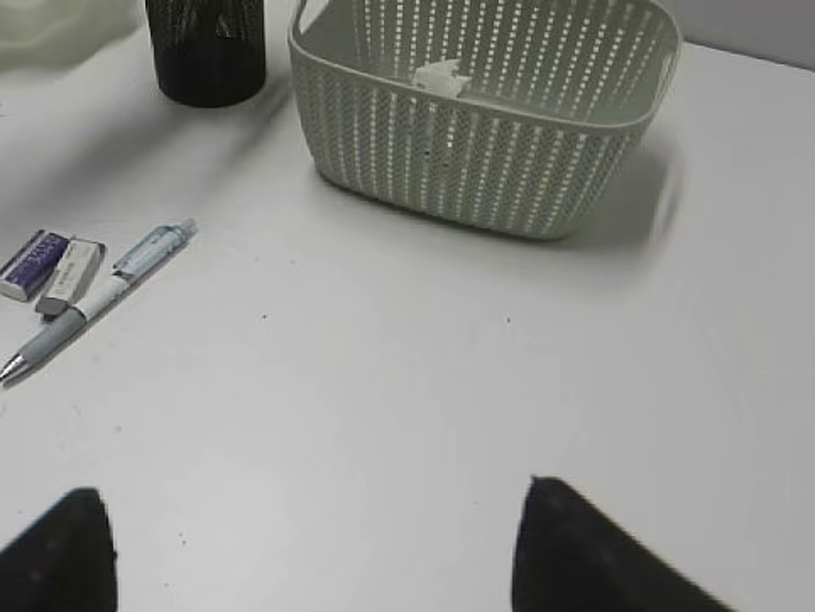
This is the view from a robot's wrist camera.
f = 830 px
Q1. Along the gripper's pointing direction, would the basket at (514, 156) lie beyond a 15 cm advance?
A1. Yes

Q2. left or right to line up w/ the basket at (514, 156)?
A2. Right, no doubt.

